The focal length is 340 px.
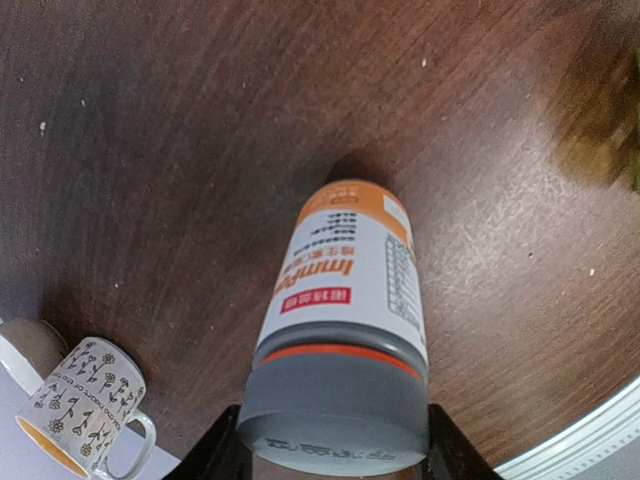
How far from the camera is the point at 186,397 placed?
0.293 m

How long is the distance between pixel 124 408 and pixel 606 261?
39.9 centimetres

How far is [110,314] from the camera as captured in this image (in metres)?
0.256

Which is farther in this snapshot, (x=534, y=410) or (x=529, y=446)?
(x=529, y=446)

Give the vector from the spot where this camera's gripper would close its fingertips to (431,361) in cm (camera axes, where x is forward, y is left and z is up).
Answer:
(12.6, -7.0, -2.4)

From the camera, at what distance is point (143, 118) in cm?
17.0

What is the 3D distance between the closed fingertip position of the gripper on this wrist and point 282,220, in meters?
0.120

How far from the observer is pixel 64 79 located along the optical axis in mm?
162

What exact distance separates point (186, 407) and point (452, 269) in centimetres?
29.1

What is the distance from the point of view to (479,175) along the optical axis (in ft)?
0.517

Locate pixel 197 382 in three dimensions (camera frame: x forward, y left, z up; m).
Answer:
(0.275, 0.120, -0.120)

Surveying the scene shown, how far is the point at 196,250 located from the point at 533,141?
0.679 ft

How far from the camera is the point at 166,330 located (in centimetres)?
24.9

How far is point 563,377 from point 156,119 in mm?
340

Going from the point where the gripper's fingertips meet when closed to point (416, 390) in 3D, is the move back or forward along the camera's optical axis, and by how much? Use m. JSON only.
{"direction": "back", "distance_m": 0.017}

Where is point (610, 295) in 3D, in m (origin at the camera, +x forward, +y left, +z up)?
(0.173, -0.191, -0.031)

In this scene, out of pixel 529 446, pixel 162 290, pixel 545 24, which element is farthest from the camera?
pixel 529 446

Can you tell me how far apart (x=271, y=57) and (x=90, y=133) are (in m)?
0.137

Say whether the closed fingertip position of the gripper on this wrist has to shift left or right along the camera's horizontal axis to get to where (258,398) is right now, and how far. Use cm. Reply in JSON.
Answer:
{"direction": "left", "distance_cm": 1.7}

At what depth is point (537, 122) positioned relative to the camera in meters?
0.139

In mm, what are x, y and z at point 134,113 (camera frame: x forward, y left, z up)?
(169, 118, 82)

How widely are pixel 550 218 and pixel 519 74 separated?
0.262ft

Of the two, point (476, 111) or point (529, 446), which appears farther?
point (529, 446)

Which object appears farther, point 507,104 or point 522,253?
point 522,253

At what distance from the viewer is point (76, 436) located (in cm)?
19.0

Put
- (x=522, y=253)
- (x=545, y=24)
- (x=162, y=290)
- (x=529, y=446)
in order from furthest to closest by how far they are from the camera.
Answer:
(x=529, y=446) > (x=162, y=290) > (x=522, y=253) > (x=545, y=24)

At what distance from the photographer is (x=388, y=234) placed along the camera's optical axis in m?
0.116
